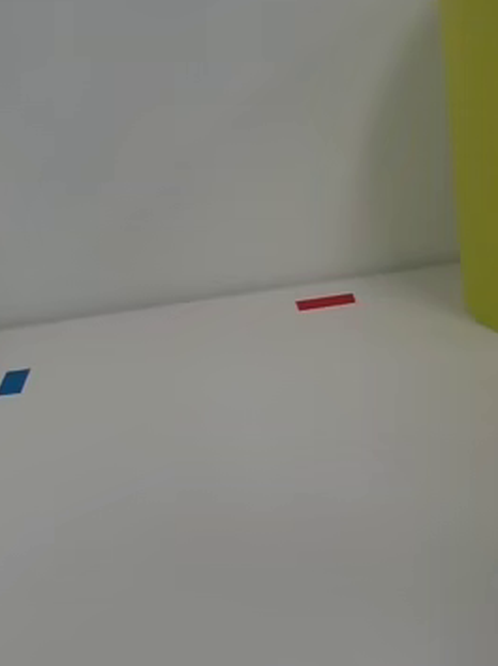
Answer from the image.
Operator: Report the depth value at the spot at pixel (192, 478).
Robot: 411 millimeters
Operator: Looking at this photo, is the spot at pixel (391, 78) farther from the camera than the spot at pixel (243, 616)?
Robot: yes
Operator: Given the spot at pixel (177, 597) and the spot at pixel (356, 215), return the one closer to the camera.
Robot: the spot at pixel (177, 597)
Operator: is the spot at pixel (401, 140) closer than 1000 millimeters to the camera
Robot: yes
Operator: How far is the spot at pixel (192, 478) from the spot at pixel (356, 215)?
Robot: 289 millimeters
